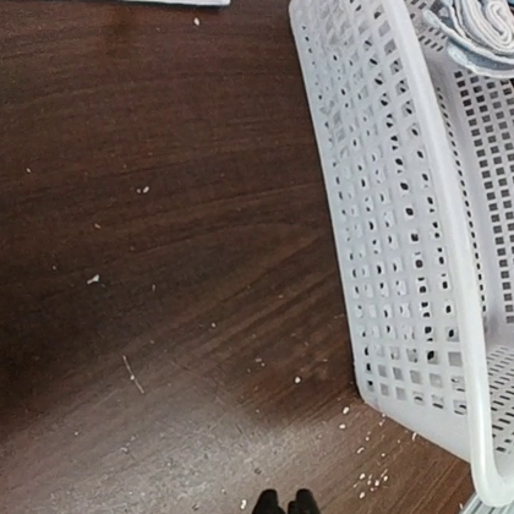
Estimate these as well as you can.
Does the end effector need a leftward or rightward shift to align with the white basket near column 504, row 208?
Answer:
right
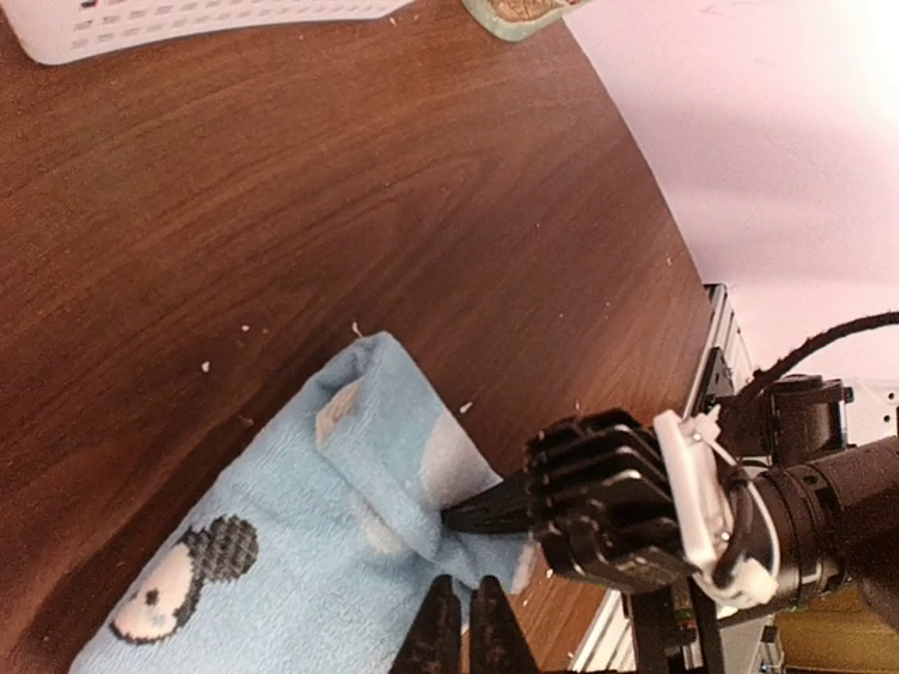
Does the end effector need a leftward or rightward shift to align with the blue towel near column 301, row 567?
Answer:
left
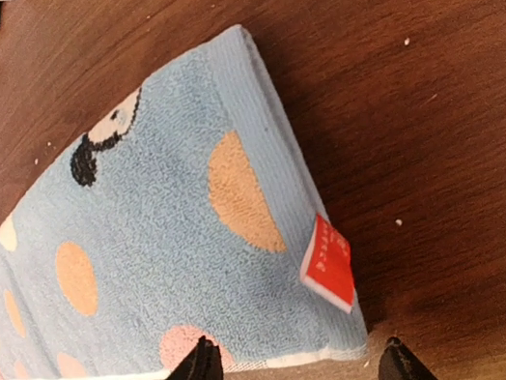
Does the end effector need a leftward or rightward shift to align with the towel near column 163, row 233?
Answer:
left
